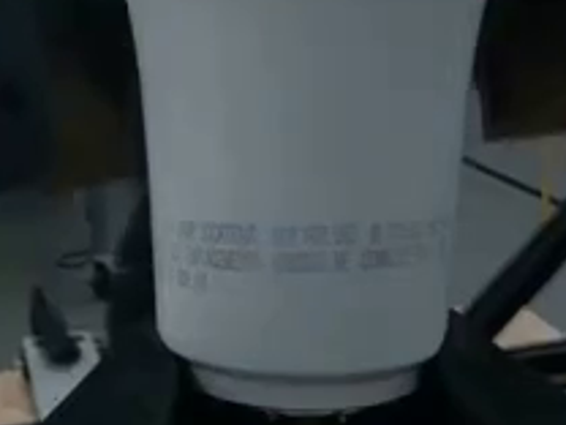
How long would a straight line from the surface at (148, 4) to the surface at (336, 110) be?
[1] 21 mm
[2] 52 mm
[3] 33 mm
1
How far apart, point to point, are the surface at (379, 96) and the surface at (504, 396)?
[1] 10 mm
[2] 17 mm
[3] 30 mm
3
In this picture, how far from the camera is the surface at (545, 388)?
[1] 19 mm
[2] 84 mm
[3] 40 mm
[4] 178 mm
2
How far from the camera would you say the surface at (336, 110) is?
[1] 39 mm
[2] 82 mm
2
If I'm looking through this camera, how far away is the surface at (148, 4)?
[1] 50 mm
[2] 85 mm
2
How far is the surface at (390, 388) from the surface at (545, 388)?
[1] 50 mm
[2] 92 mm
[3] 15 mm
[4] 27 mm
3
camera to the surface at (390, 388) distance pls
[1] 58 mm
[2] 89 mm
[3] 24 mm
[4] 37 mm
2
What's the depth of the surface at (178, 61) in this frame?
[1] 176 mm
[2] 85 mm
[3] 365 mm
2
